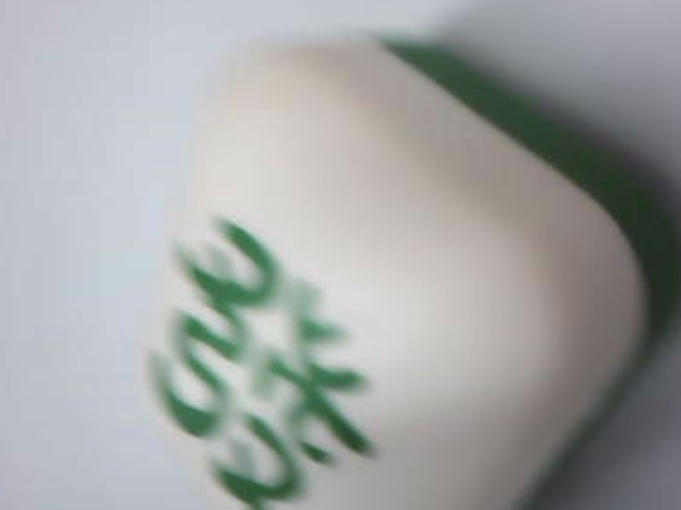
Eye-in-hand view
The mahjong located at (x=394, y=333) is how far from the camera? No need to be exact. Tell me briefly. 12 cm or so.
Next, the distance between point (x=252, y=453) and the mahjong located at (x=394, y=333). No need to be exact. Tell me briefly. Just about 4 cm.
Which is farther away in this picture, point (x=4, y=67) or point (x=432, y=295)? Answer in a sentence. The farther one is point (x=4, y=67).
Does point (x=518, y=101) appear deeper in the image than point (x=308, y=435)? Reply YES or NO. YES.
